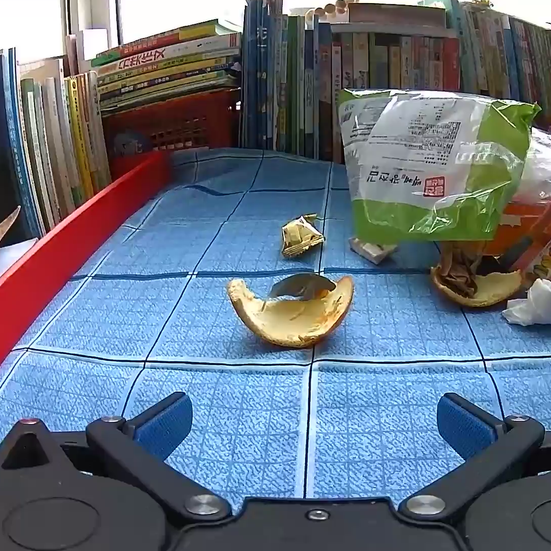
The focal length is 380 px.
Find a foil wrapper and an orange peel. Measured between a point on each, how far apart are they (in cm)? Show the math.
Foil wrapper: pixel (300, 235), depth: about 32.7 cm
Orange peel: pixel (292, 308), depth: about 25.8 cm
Gap in the image plane: about 6.4 cm
Depth gap = 32.7 - 25.8 = 6.9 cm
Distance = sqrt(gap in the image plane^2 + depth gap^2) = sqrt(6.4^2 + 6.9^2) = 9.4 cm
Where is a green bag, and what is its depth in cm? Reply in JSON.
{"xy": [430, 162], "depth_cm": 30.3}
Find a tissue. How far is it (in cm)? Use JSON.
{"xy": [543, 303], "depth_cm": 23.8}
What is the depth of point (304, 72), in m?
0.516
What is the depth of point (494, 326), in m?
0.251
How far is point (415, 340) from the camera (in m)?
0.242
